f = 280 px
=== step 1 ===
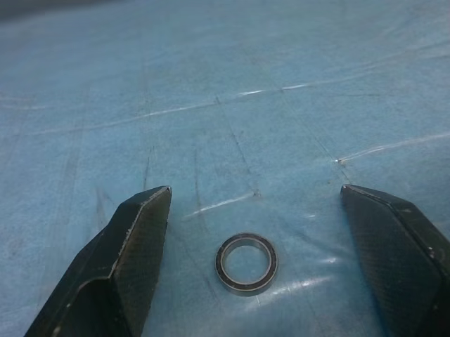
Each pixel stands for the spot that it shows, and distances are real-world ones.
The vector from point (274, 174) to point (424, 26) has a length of 18.7 cm.
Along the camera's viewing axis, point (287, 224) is 10.7 cm out.
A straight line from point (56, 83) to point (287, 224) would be 21.0 cm long.
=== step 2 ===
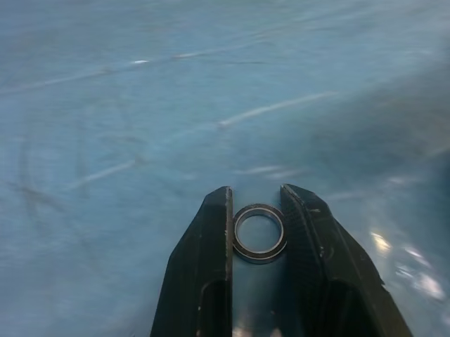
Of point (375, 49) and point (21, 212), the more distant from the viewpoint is point (375, 49).
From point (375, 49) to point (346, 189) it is 11.1 cm.
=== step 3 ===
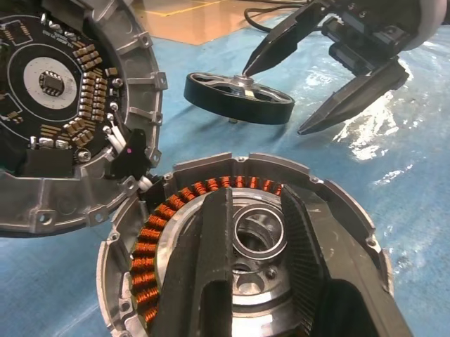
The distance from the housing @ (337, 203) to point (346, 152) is 9.5 cm.
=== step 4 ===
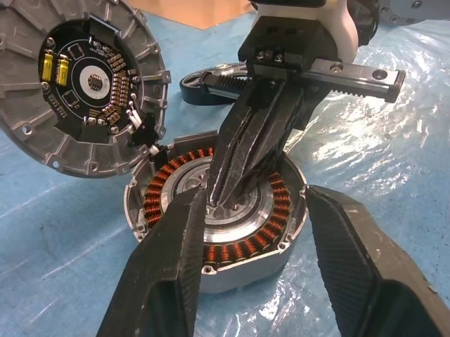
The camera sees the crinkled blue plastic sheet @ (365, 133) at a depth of 23.9 cm.
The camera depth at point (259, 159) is 13.4 cm.
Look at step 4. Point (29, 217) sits 16.7 cm from the camera.
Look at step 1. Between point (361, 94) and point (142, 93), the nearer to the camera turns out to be point (361, 94).
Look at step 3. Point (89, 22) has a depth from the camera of 9.4 cm.
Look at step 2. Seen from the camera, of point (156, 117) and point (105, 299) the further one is point (156, 117).
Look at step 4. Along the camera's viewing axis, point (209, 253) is 12.5 cm out.
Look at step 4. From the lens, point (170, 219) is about 7.8 cm away.
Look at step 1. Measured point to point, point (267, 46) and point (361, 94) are 8.7 cm apart.
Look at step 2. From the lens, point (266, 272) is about 9.3 cm away.
